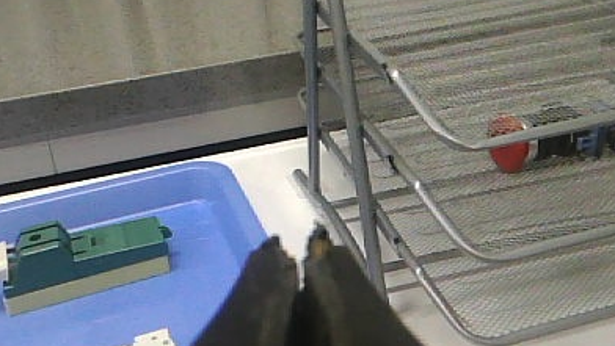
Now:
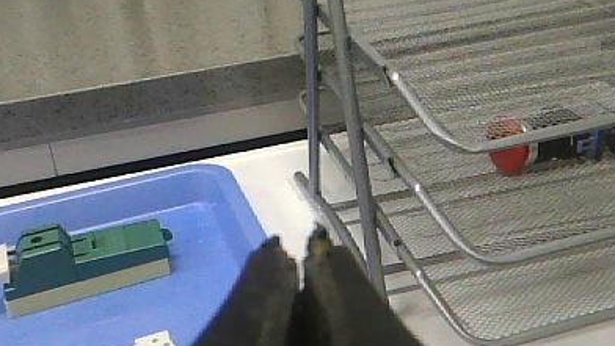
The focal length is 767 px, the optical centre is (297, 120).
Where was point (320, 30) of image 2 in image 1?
[320, 27]
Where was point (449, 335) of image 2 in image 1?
[449, 333]
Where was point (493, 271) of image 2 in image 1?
[492, 269]
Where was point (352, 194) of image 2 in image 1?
[351, 192]
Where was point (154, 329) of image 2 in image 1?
[154, 327]
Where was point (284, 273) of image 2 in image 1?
on the gripper
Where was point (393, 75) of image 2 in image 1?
[392, 73]
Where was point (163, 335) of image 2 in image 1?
[163, 333]
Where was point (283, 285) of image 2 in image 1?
on the gripper
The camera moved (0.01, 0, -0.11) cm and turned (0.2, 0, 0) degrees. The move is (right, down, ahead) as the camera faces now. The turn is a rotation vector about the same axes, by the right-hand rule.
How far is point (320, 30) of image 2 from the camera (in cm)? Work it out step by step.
Match in image 1: (320, 27)
Lens distortion: small
Without the rotation = (320, 27) rotated by (-0.2, 0, 0) degrees = (320, 30)
Disparity in x = 320 − 320 = 0 px, too small to triangulate
Depth by eye ≈ 57.0 cm
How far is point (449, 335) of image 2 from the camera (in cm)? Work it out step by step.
Match in image 1: (449, 333)
Lens distortion: small
Without the rotation = (449, 333) rotated by (-0.2, 0, 0) degrees = (449, 336)
Disparity in y = 336 − 335 = 1 px, too small to triangulate
Depth by eye ≈ 50.3 cm
